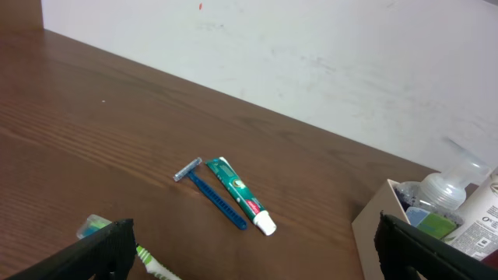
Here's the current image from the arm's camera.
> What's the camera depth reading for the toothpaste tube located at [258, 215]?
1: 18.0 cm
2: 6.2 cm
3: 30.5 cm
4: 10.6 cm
3
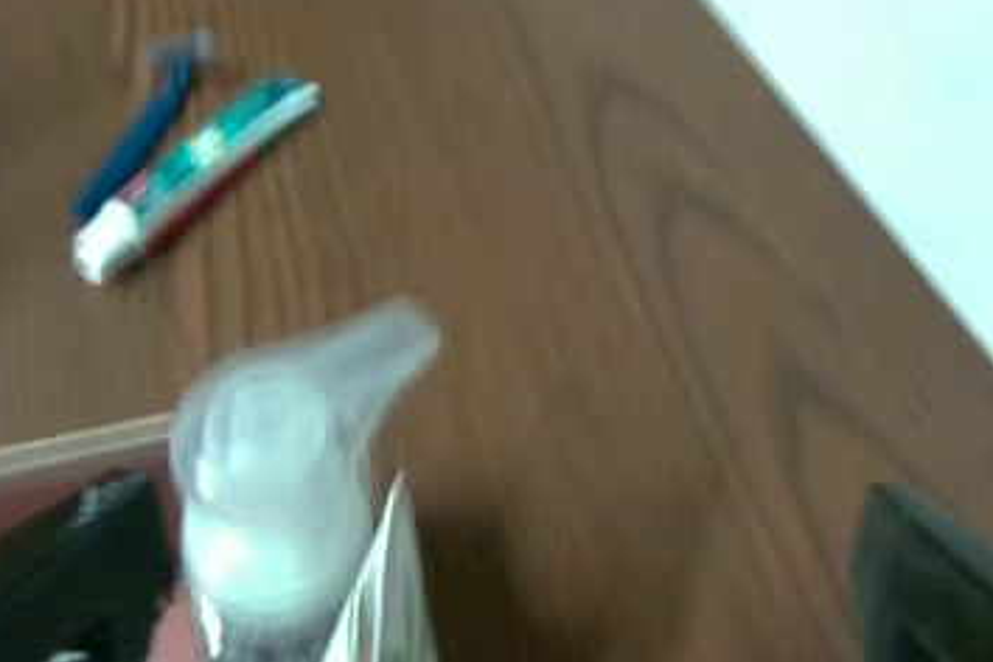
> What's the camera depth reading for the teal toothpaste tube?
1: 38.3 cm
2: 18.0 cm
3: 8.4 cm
1
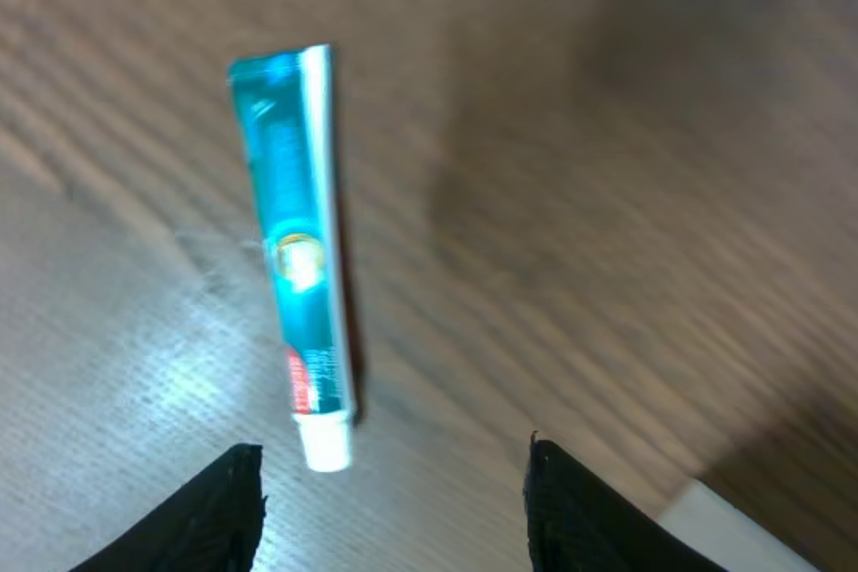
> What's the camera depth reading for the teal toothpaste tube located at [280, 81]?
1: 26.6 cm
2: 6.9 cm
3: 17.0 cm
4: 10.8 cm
3
